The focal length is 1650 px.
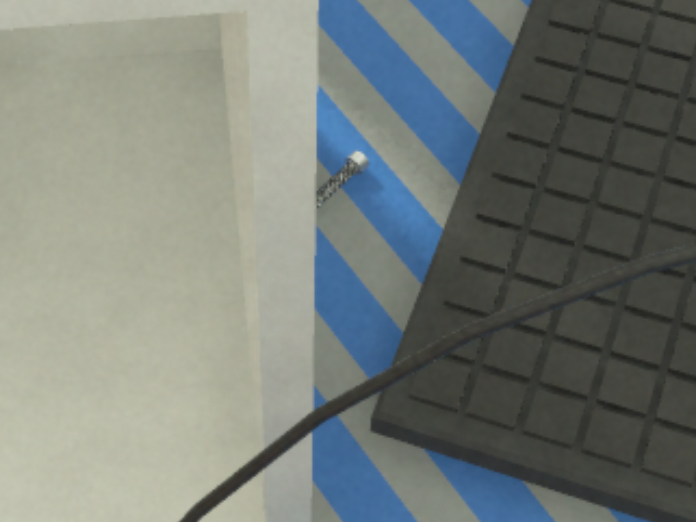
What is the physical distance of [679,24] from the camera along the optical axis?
2.046ft

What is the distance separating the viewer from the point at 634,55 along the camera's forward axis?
61.5cm

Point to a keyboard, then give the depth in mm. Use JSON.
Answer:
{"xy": [653, 139], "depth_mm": 593}

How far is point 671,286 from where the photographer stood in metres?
0.558

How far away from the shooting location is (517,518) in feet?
1.734

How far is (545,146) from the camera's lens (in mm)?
593

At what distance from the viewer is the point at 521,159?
0.587 meters
